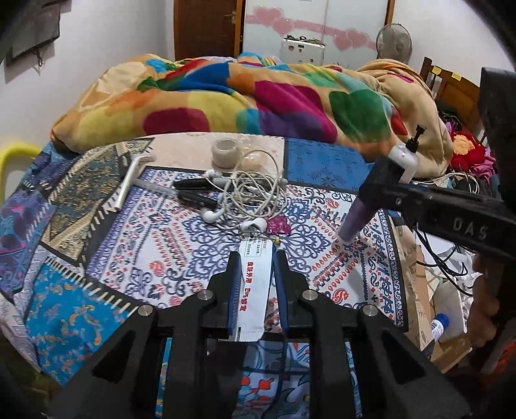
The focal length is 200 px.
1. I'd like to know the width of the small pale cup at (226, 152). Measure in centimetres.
3.4 cm
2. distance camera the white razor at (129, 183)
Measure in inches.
8.4 in
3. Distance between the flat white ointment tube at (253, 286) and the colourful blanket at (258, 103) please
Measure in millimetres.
346 mm
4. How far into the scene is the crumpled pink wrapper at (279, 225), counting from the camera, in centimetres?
19.3 cm
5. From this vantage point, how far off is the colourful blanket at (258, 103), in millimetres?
346 mm
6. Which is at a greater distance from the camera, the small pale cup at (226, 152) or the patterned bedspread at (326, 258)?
the small pale cup
